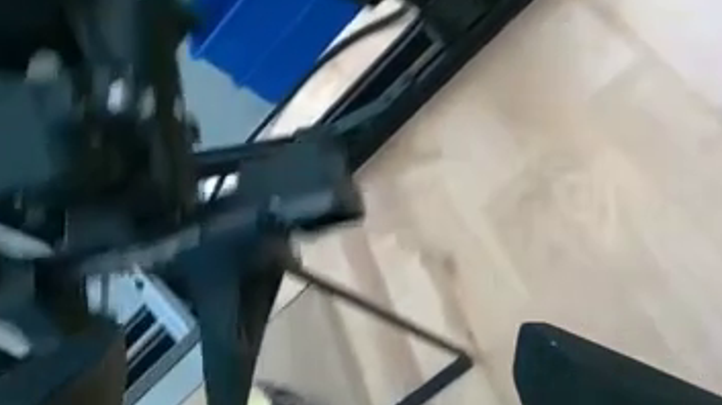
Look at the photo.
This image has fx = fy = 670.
> Determine whether the point at 448,140 is positioned farther from the camera than the point at 291,176.
Yes
> In this picture, how far from the camera is the point at 326,37? A rough figure will do.
2202 mm
> From the camera, how far is the point at 410,311? A rough figure will do.
498 mm
> Checking: how far is the point at 483,215 from my camera right now? A rough figure will do.
492 mm
> What's the z-distance of the point at 682,281 from the camera? A rough figure will do.
381 mm
> How far is the point at 326,37 from the point at 682,281? A rough figure will do.
1933 mm
> Say whether the point at 207,133 is located less than 7000 mm from the camera that shot this.
Yes
